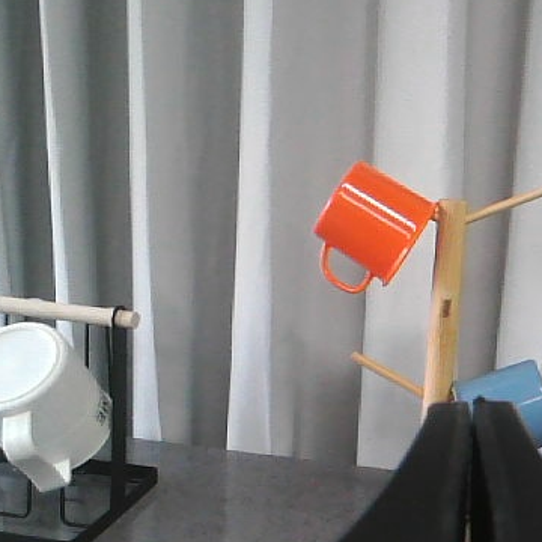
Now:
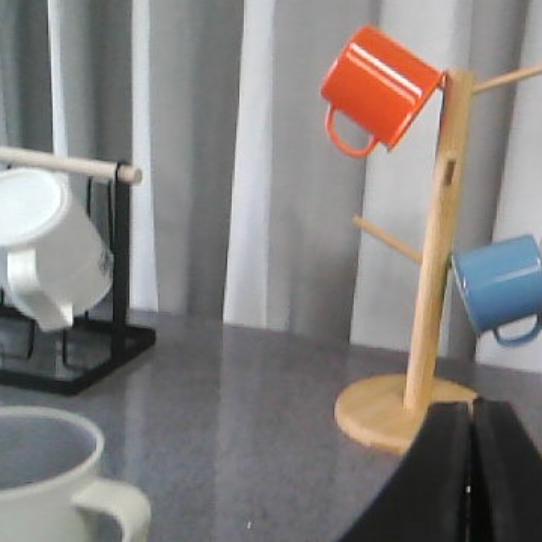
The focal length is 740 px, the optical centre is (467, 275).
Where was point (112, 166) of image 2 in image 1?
[109, 312]
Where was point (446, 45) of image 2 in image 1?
[440, 163]
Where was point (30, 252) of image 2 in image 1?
[26, 415]
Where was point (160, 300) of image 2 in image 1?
[162, 428]
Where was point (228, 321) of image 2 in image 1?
[231, 449]
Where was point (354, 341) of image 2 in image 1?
[361, 463]
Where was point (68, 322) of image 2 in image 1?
[65, 480]
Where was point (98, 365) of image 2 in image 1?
[97, 518]
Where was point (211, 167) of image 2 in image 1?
[211, 292]
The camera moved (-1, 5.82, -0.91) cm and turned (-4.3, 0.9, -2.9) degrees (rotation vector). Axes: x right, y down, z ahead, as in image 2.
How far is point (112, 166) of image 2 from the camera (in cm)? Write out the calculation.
Same point in image 1: (109, 312)
Lens distortion: small
Without the rotation = (109, 312) rotated by (4.3, -0.9, 2.9) degrees = (95, 238)
Parallax in y = 238 - 166 = 72 px
Pixels from centre = 238 - 275 = -37 px
Depth = (focal length * move down - pixels from centre * move ahead) / parallax = (740 * 5.82 - (-37) * (-0.91)) / 72 = (4306.8 - 33.67) / 72 = 4273.13 / 72 = 59.3 cm
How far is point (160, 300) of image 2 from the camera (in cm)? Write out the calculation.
Same point in image 1: (162, 428)
Lens distortion: small
Without the rotation = (162, 428) rotated by (4.3, -0.9, 2.9) degrees = (146, 356)
Parallax in y = 356 - 300 = 56 px
Pixels from centre = 356 - 275 = 81 px
Depth = (focal length * move down - pixels from centre * move ahead) / parallax = (740 * 5.82 - 81 * (-0.91)) / 56 = (4306.8 - (-73.71)) / 56 = 4380.51 / 56 = 78.2 cm
